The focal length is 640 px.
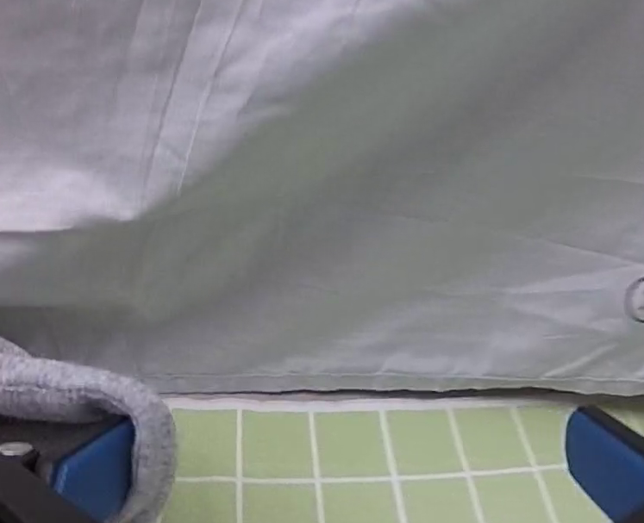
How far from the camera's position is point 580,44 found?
9.63 inches

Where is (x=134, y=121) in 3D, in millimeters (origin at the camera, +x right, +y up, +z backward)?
(-77, 57, -251)

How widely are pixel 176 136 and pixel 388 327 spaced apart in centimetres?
15.0

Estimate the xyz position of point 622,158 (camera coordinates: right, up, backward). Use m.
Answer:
(0.143, 0.049, -0.280)

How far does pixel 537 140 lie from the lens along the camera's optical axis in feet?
0.902

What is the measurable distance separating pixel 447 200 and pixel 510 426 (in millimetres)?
138

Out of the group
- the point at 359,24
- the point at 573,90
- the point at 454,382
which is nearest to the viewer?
the point at 359,24

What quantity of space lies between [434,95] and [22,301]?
224 millimetres

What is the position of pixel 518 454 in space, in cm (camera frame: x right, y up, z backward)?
(10.4, -10.4, -32.1)

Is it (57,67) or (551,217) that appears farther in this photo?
(551,217)

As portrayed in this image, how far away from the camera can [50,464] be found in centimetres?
9.1

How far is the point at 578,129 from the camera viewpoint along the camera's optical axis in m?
0.272

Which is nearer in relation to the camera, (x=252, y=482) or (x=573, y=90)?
(x=573, y=90)

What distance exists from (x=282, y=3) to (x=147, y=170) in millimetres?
90

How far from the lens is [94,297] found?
0.310 m

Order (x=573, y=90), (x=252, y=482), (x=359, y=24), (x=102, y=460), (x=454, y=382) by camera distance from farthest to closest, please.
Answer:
(x=454, y=382)
(x=252, y=482)
(x=573, y=90)
(x=359, y=24)
(x=102, y=460)

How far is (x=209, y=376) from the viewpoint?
13.31 inches

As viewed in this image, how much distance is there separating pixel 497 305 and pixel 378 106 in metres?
0.129

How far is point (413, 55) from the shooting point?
0.240m

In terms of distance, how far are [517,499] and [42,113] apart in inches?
11.27

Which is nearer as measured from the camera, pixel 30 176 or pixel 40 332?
pixel 30 176

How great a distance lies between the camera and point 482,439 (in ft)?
1.082

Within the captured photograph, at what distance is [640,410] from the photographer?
1.154 feet
